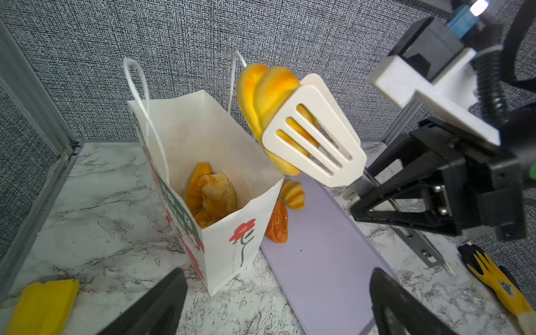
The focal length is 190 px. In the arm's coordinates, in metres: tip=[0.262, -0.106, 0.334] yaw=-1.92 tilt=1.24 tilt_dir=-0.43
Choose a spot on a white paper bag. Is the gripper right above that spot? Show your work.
White paper bag: at (232, 246)
Spot straight below the gripper: below the picture
Offset right in the picture ≈ -0.021 m
Offset up in the picture ≈ 0.079 m
Picture right, in the arm's axes = (cos(yaw), sin(yaw)) = (cos(-1.92), sin(-1.92)) = (-0.342, -0.940)
Picture up, in the arm's axes = (-sin(yaw), cos(yaw)) = (0.940, -0.342)
Move = offset right × picture right + offset up × picture up = -0.021 × (-0.342, -0.940) + 0.079 × (0.940, -0.342) = (0.081, -0.007) m
Goal = tip + move = (0.262, -0.106) + (0.081, -0.007) = (0.343, -0.113) m
Distance to move = √(0.081² + (-0.007)²) = 0.081 m
Lined up (within 0.02 m)? 0.081 ≥ 0.02, so no
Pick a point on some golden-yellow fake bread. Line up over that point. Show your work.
Golden-yellow fake bread: at (261, 95)
Spot straight below the gripper: below the picture
Offset right in the picture ≈ -0.018 m
Offset up in the picture ≈ 0.107 m
Picture right, in the arm's axes = (cos(yaw), sin(yaw)) = (cos(-1.92), sin(-1.92)) = (-0.342, -0.940)
Picture up, in the arm's axes = (-sin(yaw), cos(yaw)) = (0.940, -0.342)
Move = offset right × picture right + offset up × picture up = -0.018 × (-0.342, -0.940) + 0.107 × (0.940, -0.342) = (0.107, -0.020) m
Goal = tip + move = (0.262, -0.106) + (0.107, -0.020) = (0.369, -0.126) m
Distance to move = √(0.107² + (-0.020)²) = 0.109 m
Already lined up (within 0.02 m)? 0.109 ≥ 0.02, so no
